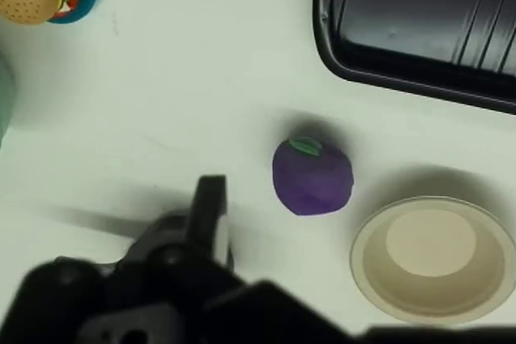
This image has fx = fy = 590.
Operator: Quick one: depth of the toy at (313, 176)?
Robot: 20.7in
Operator: i wonder if the toy at (313, 176) is wider than 6in
Robot: No
Operator: Camera-to-plate at (434, 258) range?
Robot: 24.1in
